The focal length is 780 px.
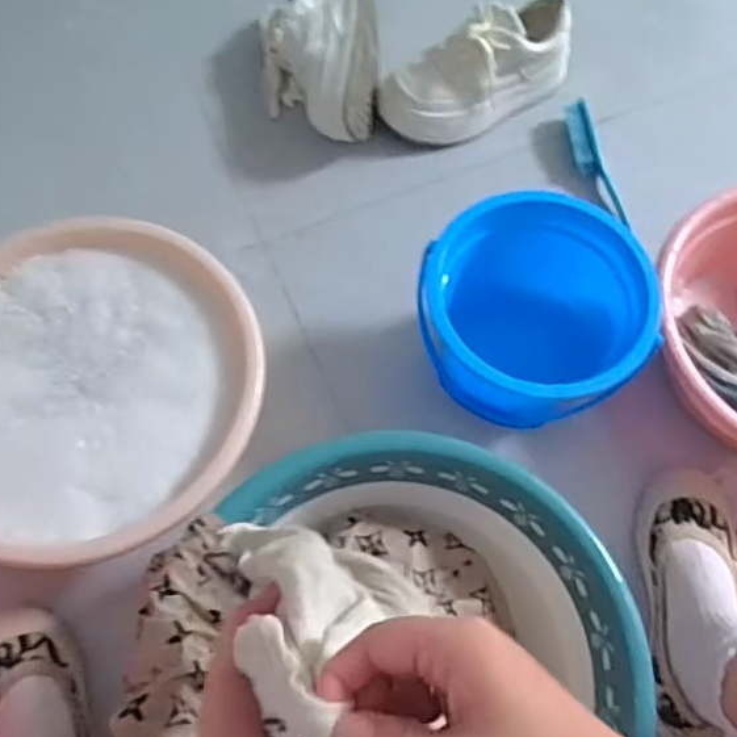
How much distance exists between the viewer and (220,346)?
71.7 centimetres

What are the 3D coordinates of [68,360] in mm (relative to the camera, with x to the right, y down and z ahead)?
(-274, -7, 720)

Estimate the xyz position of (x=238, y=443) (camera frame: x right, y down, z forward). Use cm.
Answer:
(-11.4, 6.6, 68.8)

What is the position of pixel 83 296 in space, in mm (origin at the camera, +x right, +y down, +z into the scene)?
(-271, -69, 747)

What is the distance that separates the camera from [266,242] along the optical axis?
0.878 metres

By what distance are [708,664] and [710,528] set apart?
13.1cm

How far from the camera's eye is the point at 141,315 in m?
0.740

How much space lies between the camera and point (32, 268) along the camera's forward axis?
0.753 metres

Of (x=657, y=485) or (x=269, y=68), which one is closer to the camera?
(x=657, y=485)

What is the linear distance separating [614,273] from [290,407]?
0.340 meters

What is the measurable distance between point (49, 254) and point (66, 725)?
422 mm

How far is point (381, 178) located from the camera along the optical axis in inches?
35.79

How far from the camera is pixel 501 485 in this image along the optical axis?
2.128 ft

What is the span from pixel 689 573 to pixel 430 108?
55.3 cm

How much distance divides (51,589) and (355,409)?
0.323 meters

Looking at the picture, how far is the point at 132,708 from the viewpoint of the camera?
54.8 cm

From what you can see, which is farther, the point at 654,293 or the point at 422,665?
the point at 654,293

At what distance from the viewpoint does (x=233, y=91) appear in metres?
0.946

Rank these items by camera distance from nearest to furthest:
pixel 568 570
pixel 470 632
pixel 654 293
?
pixel 470 632 → pixel 568 570 → pixel 654 293

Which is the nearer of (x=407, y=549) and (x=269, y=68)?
(x=407, y=549)

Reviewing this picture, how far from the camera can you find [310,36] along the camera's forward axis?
0.884m

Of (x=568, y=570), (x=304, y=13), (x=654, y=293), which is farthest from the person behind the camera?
(x=304, y=13)

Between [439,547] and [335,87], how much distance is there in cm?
49.9
